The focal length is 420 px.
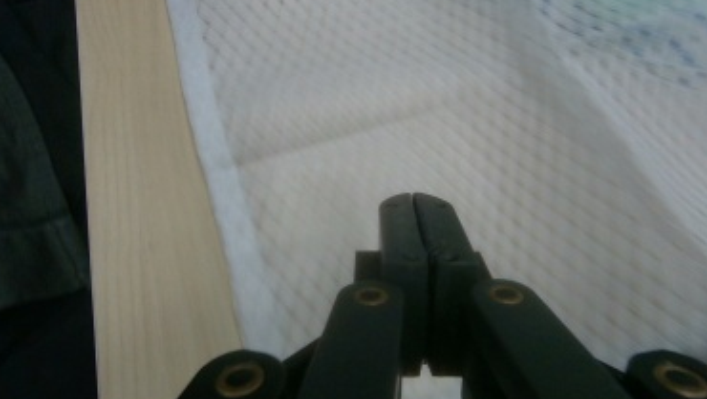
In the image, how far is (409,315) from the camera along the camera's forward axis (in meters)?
0.08

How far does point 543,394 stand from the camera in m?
0.05

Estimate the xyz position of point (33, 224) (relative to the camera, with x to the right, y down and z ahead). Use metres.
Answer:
(-0.163, 0.013, 0.219)

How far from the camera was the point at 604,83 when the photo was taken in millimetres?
166

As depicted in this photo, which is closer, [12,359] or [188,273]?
[188,273]

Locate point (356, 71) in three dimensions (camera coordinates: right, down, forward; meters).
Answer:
(0.001, -0.053, 0.172)

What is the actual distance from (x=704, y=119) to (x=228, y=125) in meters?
0.19

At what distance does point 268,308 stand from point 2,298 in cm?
13.6

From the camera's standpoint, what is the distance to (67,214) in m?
0.23

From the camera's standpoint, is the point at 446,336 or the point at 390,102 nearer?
the point at 446,336

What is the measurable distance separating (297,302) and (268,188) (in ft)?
0.14

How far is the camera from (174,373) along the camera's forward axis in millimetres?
139

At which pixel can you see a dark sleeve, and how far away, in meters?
[16,207], 0.218 meters

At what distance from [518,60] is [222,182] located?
0.429 feet

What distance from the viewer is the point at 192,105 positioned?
0.555 feet

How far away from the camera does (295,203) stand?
0.513 feet

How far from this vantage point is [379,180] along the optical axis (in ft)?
0.52

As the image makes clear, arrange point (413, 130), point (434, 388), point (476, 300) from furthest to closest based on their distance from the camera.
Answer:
point (413, 130) → point (434, 388) → point (476, 300)
